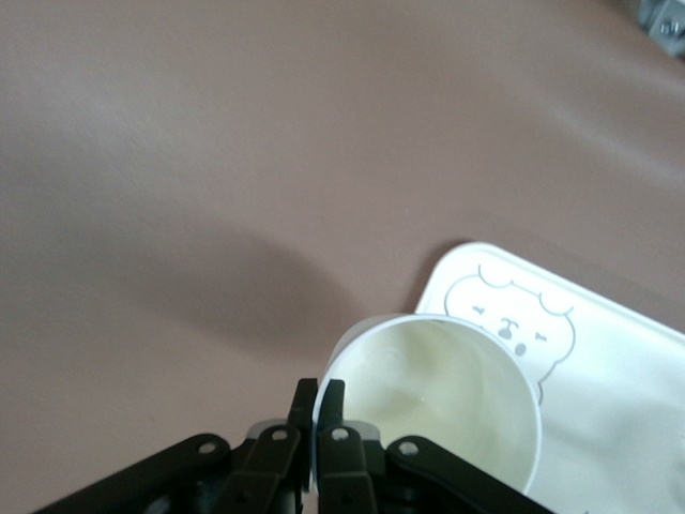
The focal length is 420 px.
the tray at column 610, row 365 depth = 30.2 centimetres
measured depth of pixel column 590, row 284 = 30.1 centimetres
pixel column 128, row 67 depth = 27.6 centimetres
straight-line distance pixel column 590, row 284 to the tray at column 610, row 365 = 6.2 centimetres
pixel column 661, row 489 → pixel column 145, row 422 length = 38.0 centimetres
